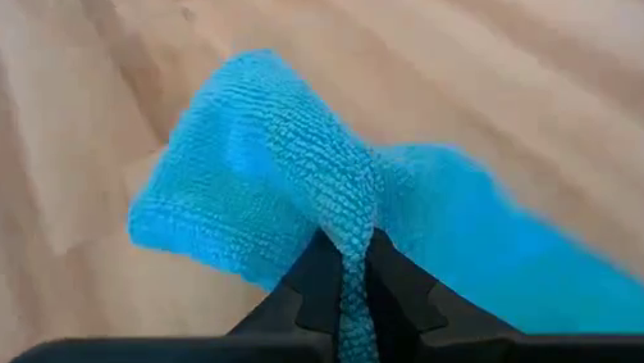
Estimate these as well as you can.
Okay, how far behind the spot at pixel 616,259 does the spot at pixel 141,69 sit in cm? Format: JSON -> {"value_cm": 9.2}
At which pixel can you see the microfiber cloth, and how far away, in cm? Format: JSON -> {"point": [288, 177], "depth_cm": 10.5}
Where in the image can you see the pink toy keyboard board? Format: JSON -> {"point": null}
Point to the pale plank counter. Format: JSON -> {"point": [58, 63]}
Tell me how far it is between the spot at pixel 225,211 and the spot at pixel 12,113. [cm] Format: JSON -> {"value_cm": 23.5}
